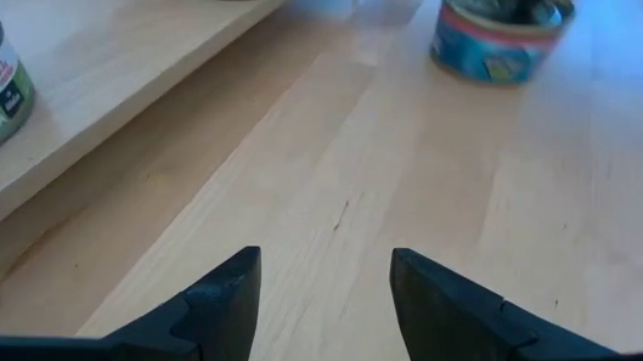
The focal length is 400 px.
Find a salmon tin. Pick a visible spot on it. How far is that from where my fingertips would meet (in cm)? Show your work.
Where the fingertips would meet: at (319, 268), depth ≈ 11.0 cm
Salmon tin: at (494, 50), depth ≈ 25.6 cm
Forward = object depth − fingertip depth = 25.6 − 11.0 = 14.6 cm
Right of the fingertips ≈ 12.8 cm
Down from the fingertips ≈ -11.7 cm
Total distance = √(forward² + right² + down²) = √(14.6² + 12.8² + (-11.7)²) = 22.7 cm
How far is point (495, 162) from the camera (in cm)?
21.1
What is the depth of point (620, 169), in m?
0.209
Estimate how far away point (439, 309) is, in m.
0.076
